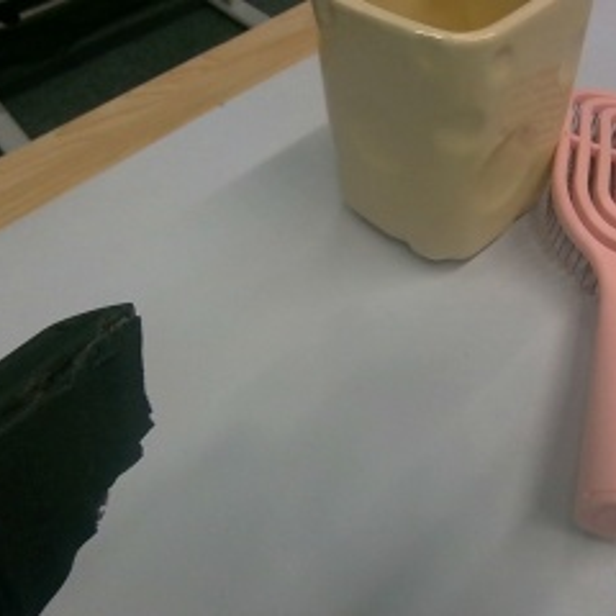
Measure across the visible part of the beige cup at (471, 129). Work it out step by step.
True size ≈ 9.4 cm
Edges: (332, 129), (558, 129)
Size in the image = 558 − 332 = 226 px
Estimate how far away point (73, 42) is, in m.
1.696
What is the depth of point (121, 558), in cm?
19.3
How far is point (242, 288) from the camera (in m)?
0.261
